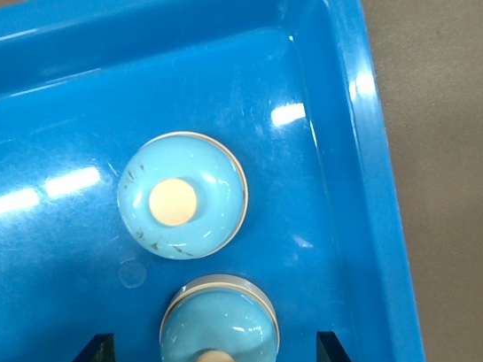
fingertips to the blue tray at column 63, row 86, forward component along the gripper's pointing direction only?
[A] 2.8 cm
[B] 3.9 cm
A
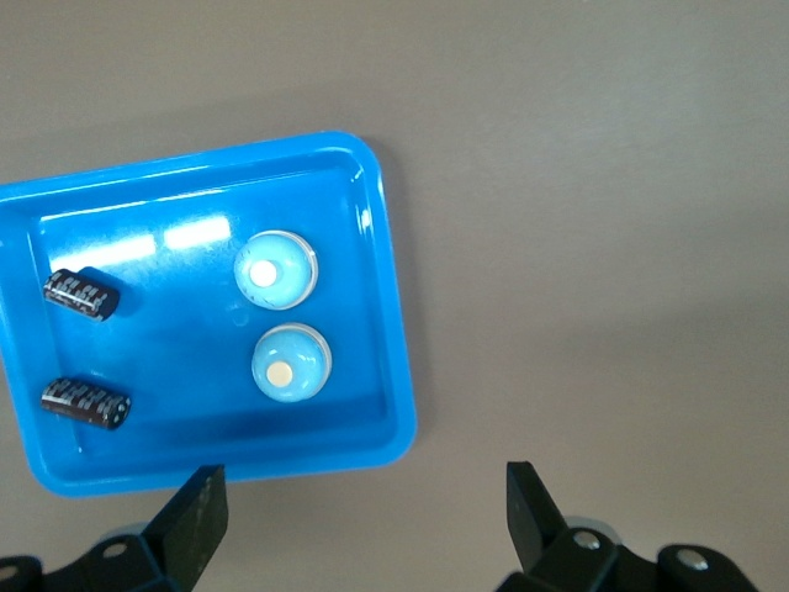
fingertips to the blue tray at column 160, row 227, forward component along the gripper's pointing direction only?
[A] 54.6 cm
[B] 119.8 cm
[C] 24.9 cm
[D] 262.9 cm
C
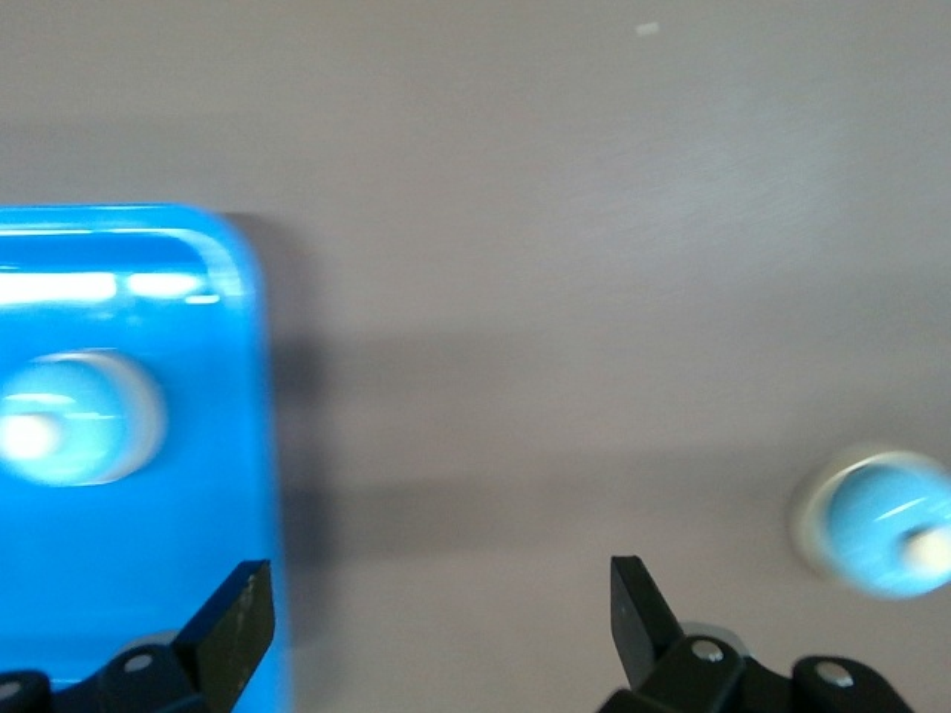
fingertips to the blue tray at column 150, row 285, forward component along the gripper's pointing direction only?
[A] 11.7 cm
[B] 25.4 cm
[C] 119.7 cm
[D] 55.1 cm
A
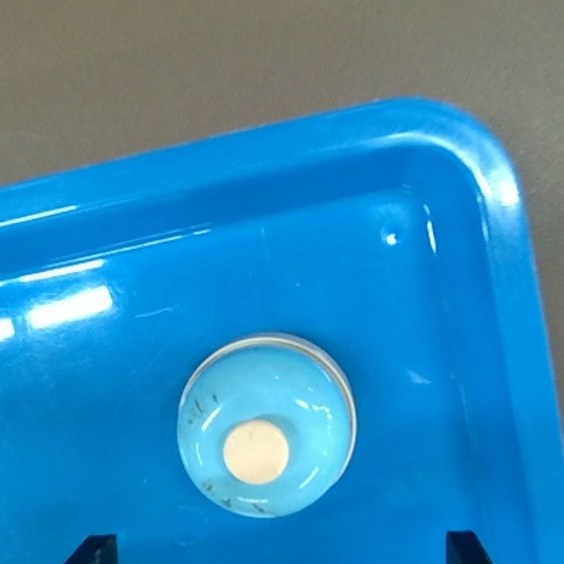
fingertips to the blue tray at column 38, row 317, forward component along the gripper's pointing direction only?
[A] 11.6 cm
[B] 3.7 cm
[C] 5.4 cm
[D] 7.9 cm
C
